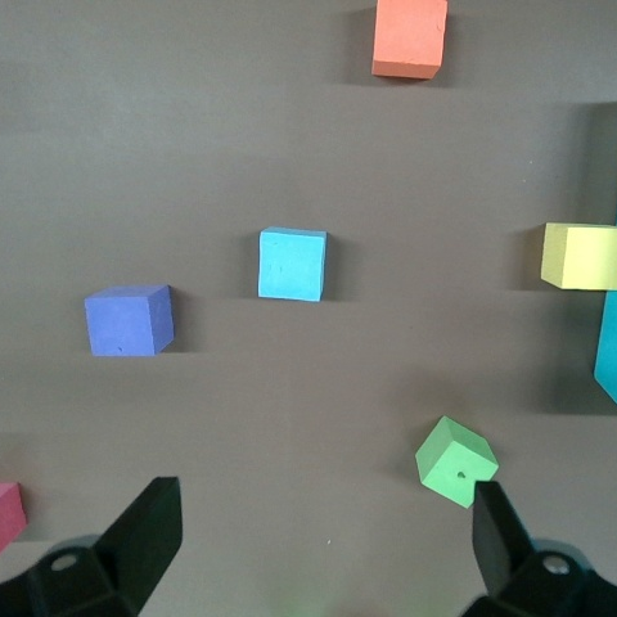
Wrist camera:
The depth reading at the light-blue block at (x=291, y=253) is 468 mm.
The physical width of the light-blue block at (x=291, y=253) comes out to 60 mm.
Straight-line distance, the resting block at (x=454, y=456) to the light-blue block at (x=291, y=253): 268 mm.
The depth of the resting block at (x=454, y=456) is 519 mm.
